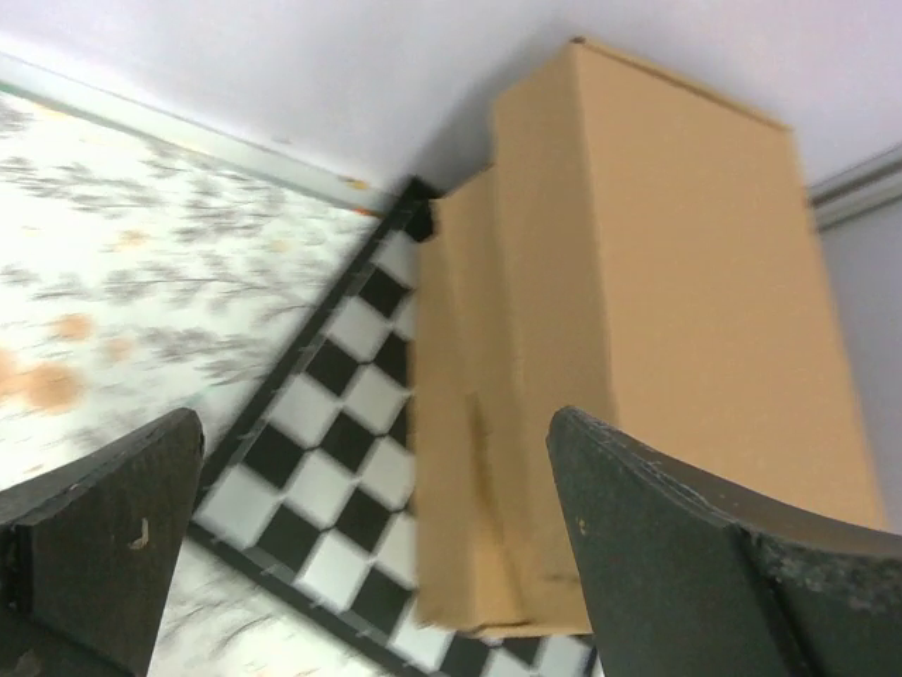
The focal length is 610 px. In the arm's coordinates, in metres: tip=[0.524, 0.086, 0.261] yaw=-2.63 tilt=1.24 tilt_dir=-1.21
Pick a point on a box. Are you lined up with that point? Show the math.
Box: at (627, 240)
Where the gripper would land if lowered straight down: (215, 498)
Gap right in the image ≈ 0.151 m
Gap up in the image ≈ 0.110 m
Image right, in the arm's axes = (cos(yaw), sin(yaw)) = (cos(-2.63), sin(-2.63)) = (-0.872, -0.490)
Image up, in the arm's axes = (-sin(yaw), cos(yaw)) = (0.490, -0.872)
Move = gap right * image right + gap up * image up = 0.151 * (-0.872, -0.490) + 0.110 * (0.490, -0.872) = (-0.078, -0.170) m
Target = tip + move = (0.524, 0.086) + (-0.078, -0.170) = (0.446, -0.084) m
Length of the move = sqrt((-0.078)^2 + (-0.170)^2) = 0.187 m
Lined up (within 0.02 m)? 0.187 >= 0.02, so no
